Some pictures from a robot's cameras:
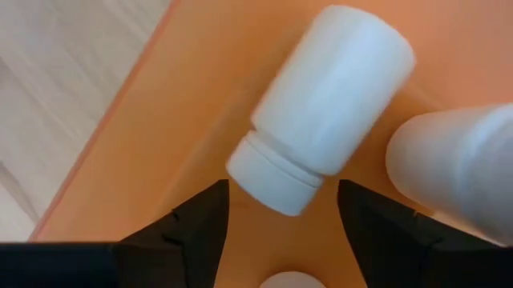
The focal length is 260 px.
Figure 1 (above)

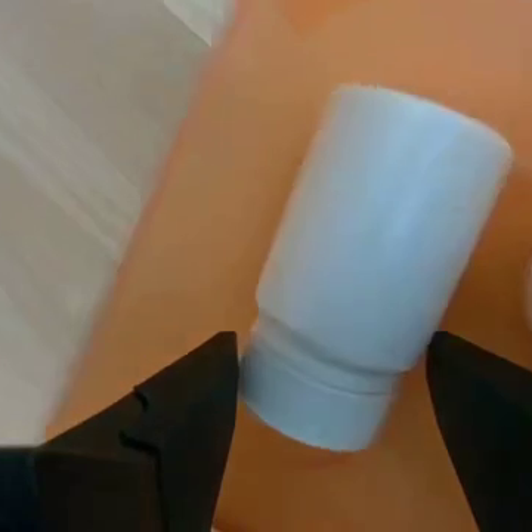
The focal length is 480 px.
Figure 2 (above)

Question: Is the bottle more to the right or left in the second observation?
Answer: right

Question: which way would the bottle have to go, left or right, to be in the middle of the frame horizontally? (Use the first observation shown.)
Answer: left

